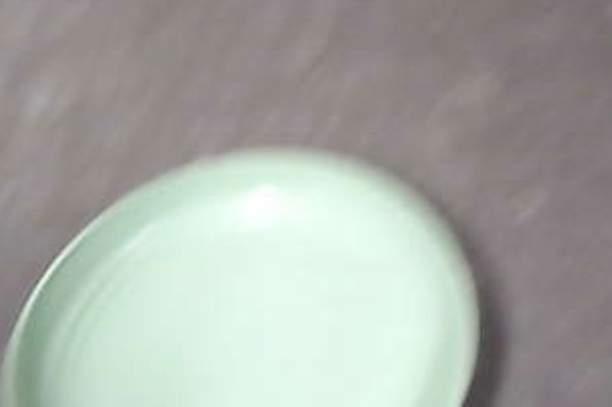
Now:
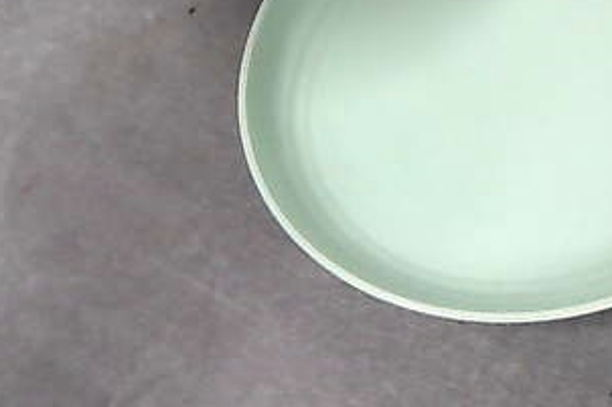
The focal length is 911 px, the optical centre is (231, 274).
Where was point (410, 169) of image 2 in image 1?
out of view
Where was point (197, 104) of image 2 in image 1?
out of view
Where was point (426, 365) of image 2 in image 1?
out of view
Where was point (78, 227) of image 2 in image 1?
out of view
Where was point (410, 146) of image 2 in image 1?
out of view
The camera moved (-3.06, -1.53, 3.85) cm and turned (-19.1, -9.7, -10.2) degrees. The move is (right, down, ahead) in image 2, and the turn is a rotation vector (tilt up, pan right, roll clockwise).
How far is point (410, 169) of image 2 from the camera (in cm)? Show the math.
Same point in image 1: out of view, so can't triangulate
Depth ≈ 34.7 cm
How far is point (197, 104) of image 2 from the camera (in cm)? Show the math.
Same point in image 1: out of view, so can't triangulate
Depth ≈ 39.3 cm
